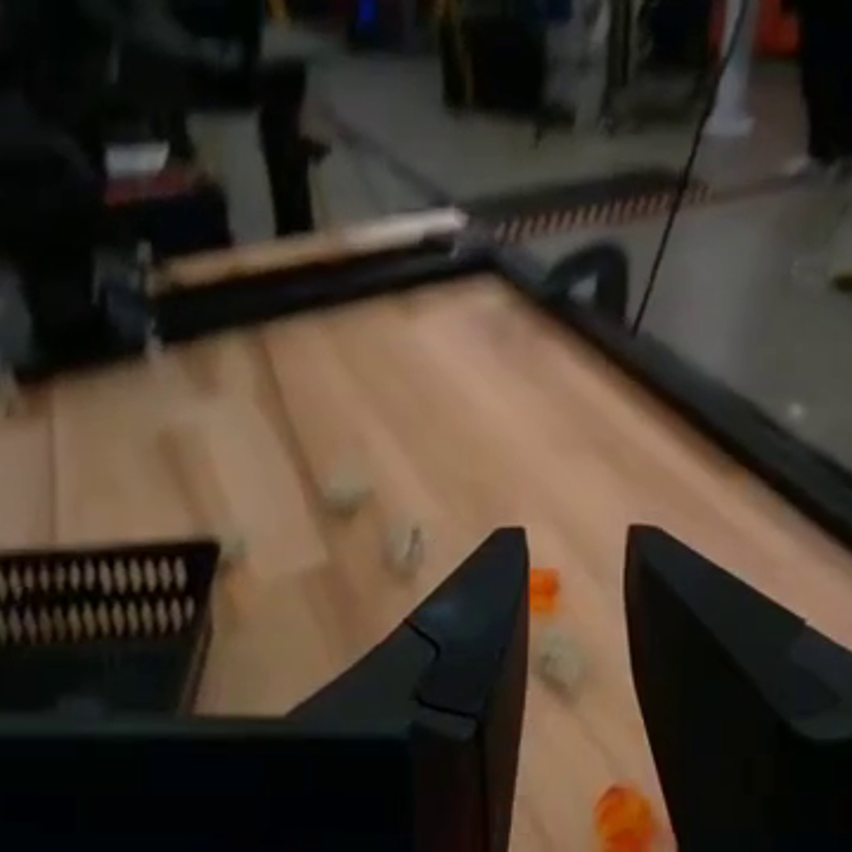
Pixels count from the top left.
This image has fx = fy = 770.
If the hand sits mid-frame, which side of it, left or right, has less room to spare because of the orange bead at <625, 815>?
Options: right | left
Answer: right
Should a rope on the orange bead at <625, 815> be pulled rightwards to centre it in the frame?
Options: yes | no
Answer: no
